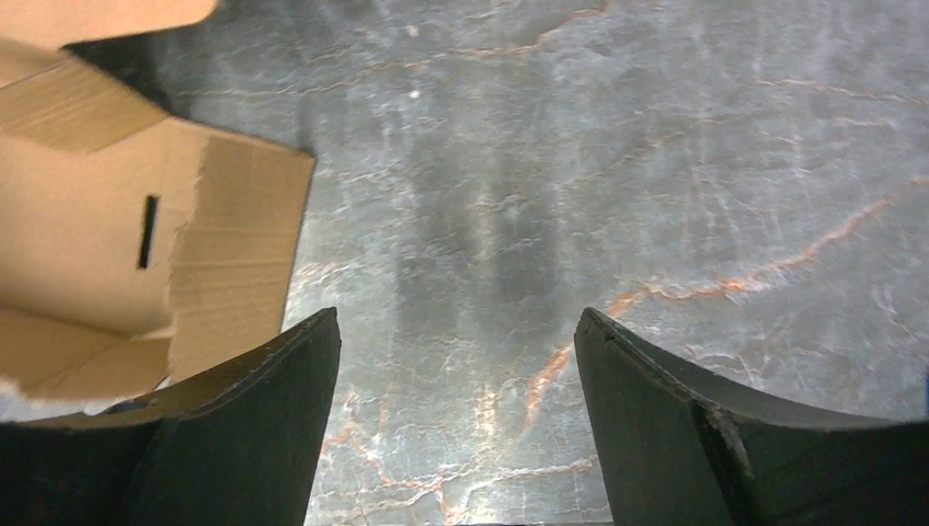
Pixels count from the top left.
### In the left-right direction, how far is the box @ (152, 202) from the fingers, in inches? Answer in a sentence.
The arm's lateral step to align the jaws with the box @ (152, 202) is 4.7 inches left.

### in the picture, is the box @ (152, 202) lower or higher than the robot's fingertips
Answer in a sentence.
In the picture, the box @ (152, 202) appears higher than the robot's fingertips.

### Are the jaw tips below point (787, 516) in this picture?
No.

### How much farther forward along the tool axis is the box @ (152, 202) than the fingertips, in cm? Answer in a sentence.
In the pointing direction, the distance still to close between the jaws and the box @ (152, 202) is 5.3 centimeters.

